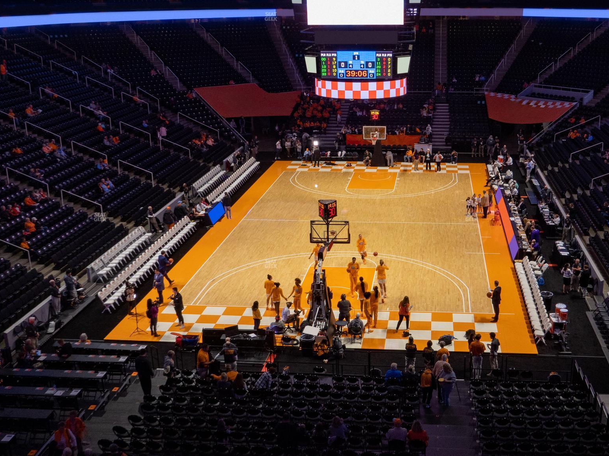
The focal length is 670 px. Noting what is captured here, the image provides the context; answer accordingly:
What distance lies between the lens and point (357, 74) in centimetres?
2253

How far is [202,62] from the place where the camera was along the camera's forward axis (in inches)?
1822

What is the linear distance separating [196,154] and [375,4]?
17.2 metres

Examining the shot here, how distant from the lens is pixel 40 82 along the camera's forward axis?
35094 mm

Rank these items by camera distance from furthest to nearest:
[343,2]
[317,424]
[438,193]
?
[438,193] → [343,2] → [317,424]

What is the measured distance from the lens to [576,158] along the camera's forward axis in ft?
111

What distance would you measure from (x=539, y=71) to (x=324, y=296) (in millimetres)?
32379

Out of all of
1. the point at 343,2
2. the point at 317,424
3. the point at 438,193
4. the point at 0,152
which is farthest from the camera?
the point at 438,193

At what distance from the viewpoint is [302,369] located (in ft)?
56.5

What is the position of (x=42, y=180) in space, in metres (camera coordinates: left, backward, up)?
(10.15, -27.29, 1.87)

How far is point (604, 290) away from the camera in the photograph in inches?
791

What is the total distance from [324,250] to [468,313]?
5.02 meters

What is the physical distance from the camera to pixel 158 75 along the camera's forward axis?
43228 millimetres

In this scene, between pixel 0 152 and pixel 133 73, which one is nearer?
pixel 0 152

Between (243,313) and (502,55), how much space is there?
34.7 meters

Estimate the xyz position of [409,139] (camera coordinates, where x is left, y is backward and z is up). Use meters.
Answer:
(-6.51, -41.39, 5.50)

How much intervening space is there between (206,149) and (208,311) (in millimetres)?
18337

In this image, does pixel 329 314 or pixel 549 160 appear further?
pixel 549 160

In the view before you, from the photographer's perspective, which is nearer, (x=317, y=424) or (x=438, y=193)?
(x=317, y=424)

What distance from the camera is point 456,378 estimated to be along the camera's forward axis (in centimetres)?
1632

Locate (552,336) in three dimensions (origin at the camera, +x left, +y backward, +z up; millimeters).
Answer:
(-6787, -17894, -2978)

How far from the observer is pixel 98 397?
15.7 metres

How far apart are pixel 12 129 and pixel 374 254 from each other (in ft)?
57.2
